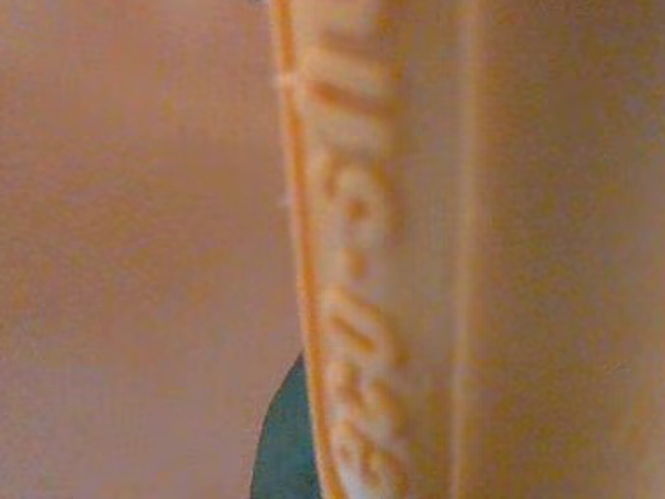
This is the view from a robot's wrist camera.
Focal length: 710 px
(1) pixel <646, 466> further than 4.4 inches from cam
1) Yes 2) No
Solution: 2
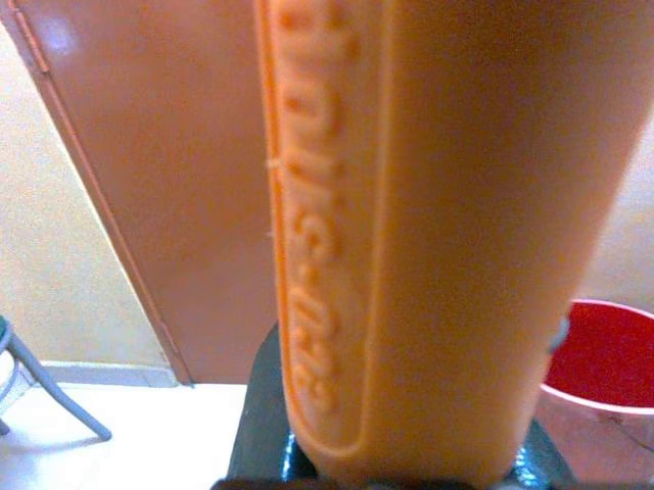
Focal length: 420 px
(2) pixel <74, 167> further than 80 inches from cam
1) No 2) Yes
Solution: 1
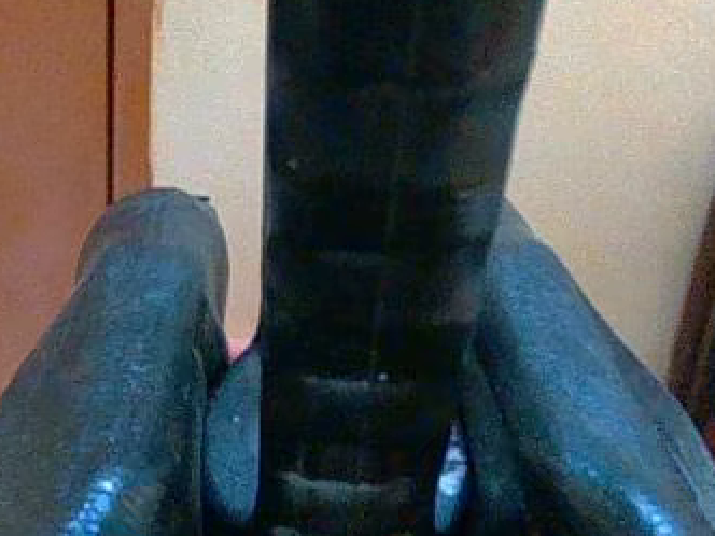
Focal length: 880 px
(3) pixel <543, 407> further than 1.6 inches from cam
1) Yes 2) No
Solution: 1
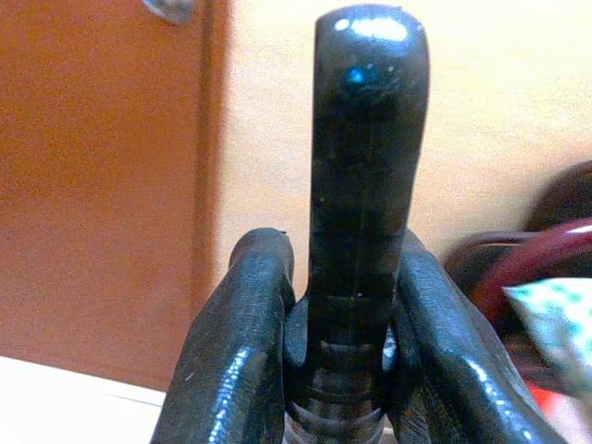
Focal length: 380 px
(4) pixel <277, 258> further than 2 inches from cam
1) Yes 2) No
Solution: 1
